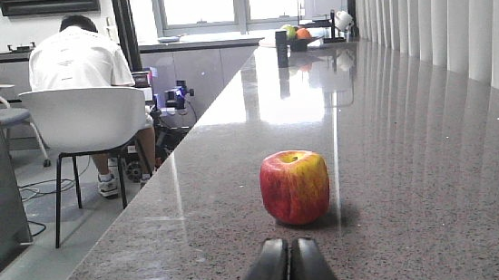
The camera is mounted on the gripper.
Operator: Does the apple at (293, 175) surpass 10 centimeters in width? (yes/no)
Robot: no
